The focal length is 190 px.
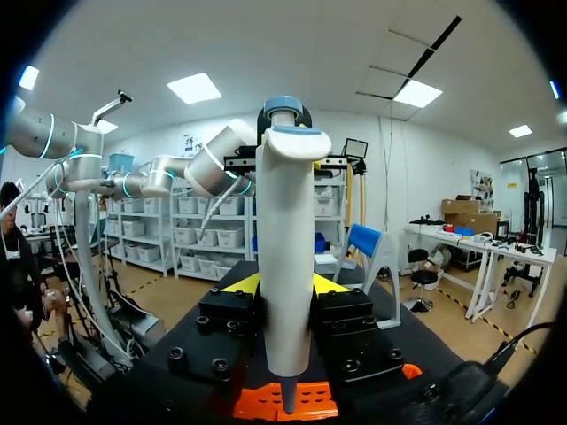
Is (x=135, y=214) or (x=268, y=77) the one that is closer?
(x=268, y=77)

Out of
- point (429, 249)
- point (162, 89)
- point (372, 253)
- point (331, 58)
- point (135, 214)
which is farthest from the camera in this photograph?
point (429, 249)

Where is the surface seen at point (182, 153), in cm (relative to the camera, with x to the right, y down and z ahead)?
(-183.5, -93.6, 282.4)

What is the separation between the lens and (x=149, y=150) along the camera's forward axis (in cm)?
285.0

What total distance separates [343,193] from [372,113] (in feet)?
5.120

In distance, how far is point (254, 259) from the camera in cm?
224.7

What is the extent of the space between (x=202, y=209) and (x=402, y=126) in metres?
3.538

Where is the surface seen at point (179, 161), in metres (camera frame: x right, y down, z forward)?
(-0.495, -0.208, 0.737)

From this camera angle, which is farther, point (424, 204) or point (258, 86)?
point (424, 204)

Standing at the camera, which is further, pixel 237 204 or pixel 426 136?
pixel 426 136

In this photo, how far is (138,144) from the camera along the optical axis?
2.858m

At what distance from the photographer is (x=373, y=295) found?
58.7cm

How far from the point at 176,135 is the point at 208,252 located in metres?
2.210

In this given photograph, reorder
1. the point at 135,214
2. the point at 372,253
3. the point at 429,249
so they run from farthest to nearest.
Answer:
the point at 429,249 → the point at 135,214 → the point at 372,253

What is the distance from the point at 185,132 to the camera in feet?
9.274

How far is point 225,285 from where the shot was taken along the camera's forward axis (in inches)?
27.81

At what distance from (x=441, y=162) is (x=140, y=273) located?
224.09 inches

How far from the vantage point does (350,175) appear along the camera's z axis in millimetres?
2045

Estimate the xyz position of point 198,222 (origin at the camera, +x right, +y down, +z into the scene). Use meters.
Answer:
(-1.435, 0.253, 2.754)

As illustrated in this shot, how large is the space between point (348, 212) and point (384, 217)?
3.409ft

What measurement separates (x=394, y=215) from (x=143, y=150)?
4.864 metres

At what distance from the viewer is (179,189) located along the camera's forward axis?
2.563m

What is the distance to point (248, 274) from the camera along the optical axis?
86.5 cm
